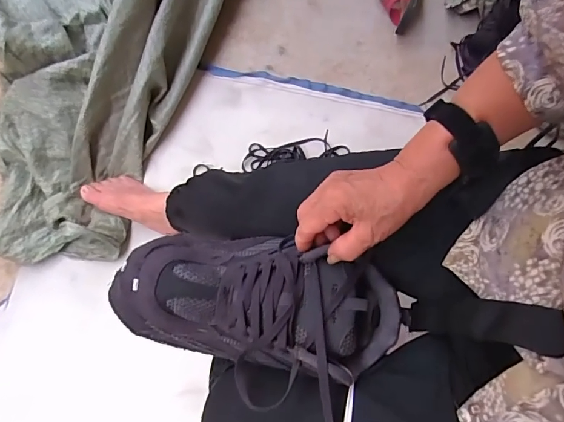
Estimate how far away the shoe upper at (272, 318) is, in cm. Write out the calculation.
Endpoints: (113, 277), (400, 335)
Real size ≈ 28.1 cm
Size in the image = √((400 - 113)² + (335 - 277)²) = 293 px
Focal length ≈ 410 px
Depth = focal length × real size / size in the image = 410 × 28.1 / 293 = 39.3 cm
